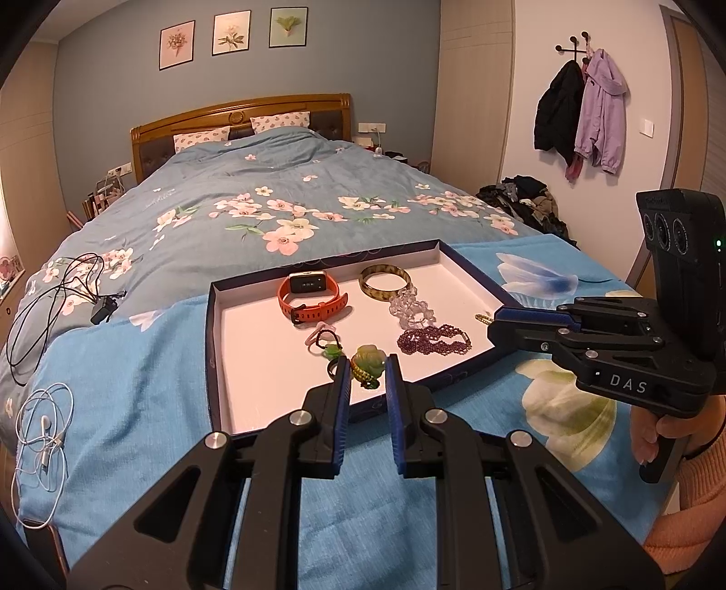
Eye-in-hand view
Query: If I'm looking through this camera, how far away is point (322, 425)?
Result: Around 7.9 cm.
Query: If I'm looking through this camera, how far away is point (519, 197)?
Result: Around 146.1 cm.
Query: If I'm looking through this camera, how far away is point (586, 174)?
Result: Around 113.0 cm.
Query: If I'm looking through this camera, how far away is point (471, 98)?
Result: Around 175.6 cm.
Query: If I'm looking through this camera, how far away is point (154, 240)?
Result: Around 56.8 cm.
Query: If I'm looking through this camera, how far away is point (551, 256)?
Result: Around 42.9 cm.
